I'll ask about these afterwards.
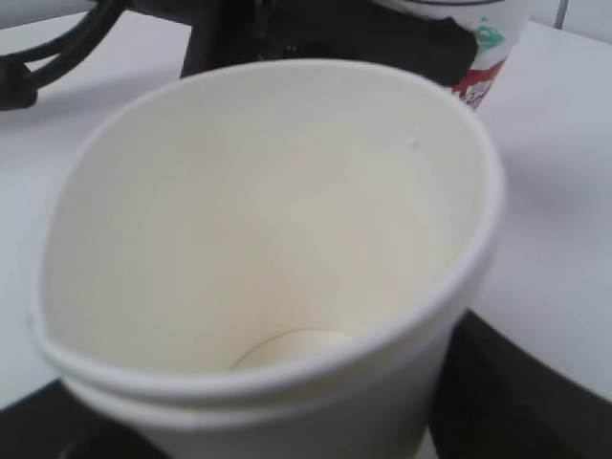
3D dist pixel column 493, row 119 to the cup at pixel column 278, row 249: 0.217m.
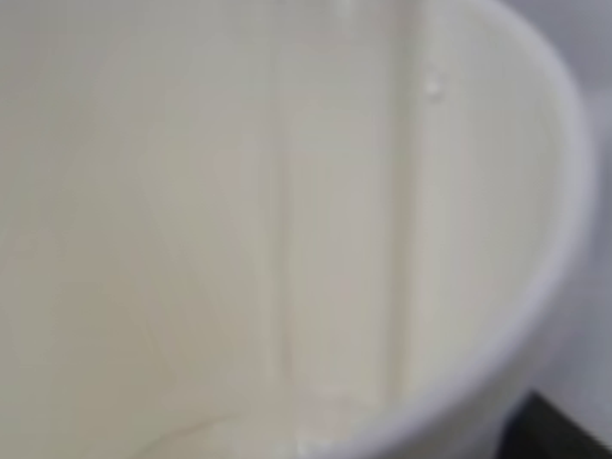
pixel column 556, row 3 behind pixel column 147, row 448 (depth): 0.139m.
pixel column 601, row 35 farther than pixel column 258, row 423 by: 0.119m.
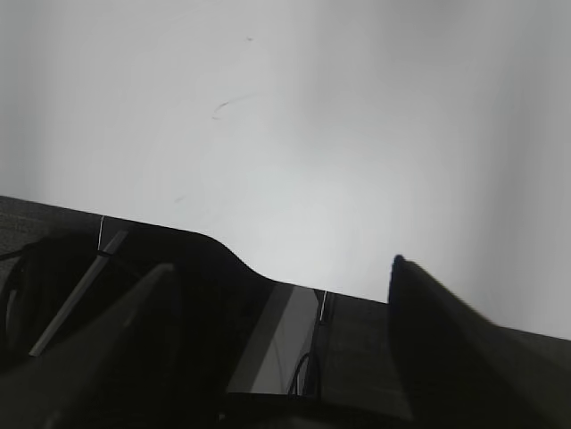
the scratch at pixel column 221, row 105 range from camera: 0.309m.
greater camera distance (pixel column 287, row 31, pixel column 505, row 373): Pixel column 287, row 31.
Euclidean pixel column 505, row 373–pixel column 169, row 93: 0.289m.
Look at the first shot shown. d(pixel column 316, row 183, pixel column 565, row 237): 0.141m.
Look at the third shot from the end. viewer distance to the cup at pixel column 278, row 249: 0.138m.
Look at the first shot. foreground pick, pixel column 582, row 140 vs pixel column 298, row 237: Pixel column 298, row 237.
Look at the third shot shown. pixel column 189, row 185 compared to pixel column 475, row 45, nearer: Pixel column 475, row 45.
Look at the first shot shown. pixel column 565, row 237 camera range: 0.208m.
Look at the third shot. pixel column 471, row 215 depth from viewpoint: 0.295m.
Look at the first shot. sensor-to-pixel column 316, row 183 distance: 0.124m.
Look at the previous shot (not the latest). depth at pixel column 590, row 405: 0.173m.
